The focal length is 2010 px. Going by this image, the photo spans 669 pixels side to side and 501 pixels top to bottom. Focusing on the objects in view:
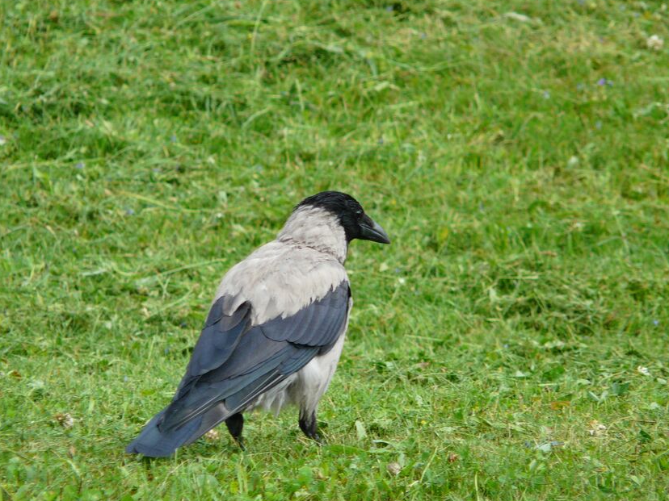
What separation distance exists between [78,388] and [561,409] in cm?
270

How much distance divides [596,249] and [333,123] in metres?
3.58

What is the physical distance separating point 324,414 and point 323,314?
793 millimetres

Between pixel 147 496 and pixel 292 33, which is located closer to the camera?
pixel 147 496

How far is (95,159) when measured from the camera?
16.8 meters

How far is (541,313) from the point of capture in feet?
46.9

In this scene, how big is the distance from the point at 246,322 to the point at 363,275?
5152mm

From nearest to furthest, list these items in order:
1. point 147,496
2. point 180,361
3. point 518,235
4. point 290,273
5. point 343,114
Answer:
1. point 147,496
2. point 290,273
3. point 180,361
4. point 518,235
5. point 343,114

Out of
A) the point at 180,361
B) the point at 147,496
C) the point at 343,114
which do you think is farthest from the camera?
the point at 343,114

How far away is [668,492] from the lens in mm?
8629

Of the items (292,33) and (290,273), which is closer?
(290,273)

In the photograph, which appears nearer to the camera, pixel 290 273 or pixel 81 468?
pixel 81 468

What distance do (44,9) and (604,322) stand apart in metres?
7.80

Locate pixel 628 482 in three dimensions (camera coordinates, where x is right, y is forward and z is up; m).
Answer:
(1.28, 8.77, -1.01)

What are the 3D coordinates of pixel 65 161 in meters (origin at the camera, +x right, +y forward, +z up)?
(-2.27, 16.94, 0.75)

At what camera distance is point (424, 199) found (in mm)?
16827

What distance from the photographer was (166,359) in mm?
12932

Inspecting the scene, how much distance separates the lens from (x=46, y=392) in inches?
434

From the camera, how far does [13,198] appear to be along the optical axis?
52.6 feet

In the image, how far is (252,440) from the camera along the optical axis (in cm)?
1032

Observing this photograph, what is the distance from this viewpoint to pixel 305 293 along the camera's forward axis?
1058cm

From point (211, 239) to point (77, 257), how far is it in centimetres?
115

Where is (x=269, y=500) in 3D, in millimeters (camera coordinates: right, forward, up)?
(-271, 8372, -1043)
